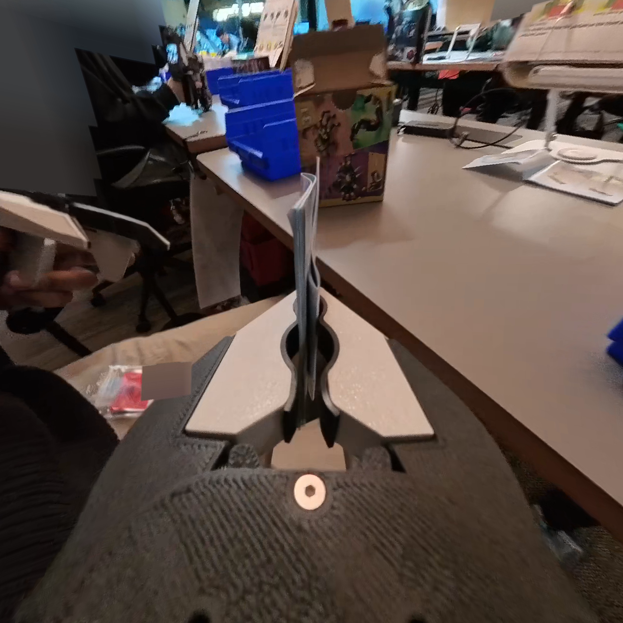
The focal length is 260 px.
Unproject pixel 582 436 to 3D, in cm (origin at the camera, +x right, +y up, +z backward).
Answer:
(19.4, -8.9, -18.7)

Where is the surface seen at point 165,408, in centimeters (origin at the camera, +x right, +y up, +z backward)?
(-3.9, -2.6, -7.0)

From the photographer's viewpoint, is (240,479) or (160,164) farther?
(160,164)

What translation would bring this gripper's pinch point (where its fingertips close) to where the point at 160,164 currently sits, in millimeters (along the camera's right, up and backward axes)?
(-600, 569, -888)

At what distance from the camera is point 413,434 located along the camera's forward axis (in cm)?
6.4

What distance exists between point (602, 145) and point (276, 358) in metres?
0.893

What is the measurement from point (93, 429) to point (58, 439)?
2.7cm

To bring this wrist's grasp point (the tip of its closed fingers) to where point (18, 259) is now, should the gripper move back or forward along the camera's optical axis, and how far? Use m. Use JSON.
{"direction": "forward", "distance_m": 0.031}

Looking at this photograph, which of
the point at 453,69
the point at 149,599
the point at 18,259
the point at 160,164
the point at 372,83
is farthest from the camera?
the point at 453,69

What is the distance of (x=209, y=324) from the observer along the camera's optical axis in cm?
43.1

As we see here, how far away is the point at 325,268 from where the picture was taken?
355mm

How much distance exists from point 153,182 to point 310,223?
1.244 m

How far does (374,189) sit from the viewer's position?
1.467 feet

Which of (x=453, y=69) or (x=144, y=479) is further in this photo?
(x=453, y=69)

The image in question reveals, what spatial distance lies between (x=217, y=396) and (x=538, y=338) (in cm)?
29.5

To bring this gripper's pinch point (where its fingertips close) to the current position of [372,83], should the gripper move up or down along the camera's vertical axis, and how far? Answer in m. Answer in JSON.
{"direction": "up", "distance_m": 0.313}

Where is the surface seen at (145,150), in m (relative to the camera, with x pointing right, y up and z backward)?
(-0.590, 0.573, -0.927)

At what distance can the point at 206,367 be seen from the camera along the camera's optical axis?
0.270 feet

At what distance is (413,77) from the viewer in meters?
1.951

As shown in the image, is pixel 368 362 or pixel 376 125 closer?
pixel 368 362

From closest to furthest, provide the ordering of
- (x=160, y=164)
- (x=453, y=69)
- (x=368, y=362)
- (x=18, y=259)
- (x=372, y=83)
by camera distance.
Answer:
(x=368, y=362) < (x=18, y=259) < (x=372, y=83) < (x=160, y=164) < (x=453, y=69)

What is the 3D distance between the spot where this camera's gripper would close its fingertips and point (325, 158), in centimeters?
34.0

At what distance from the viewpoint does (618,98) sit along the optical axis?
1.551 metres

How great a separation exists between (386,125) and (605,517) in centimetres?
46.7

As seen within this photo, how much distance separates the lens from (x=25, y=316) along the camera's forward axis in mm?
236

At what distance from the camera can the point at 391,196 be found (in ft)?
1.561

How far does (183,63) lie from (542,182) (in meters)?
1.119
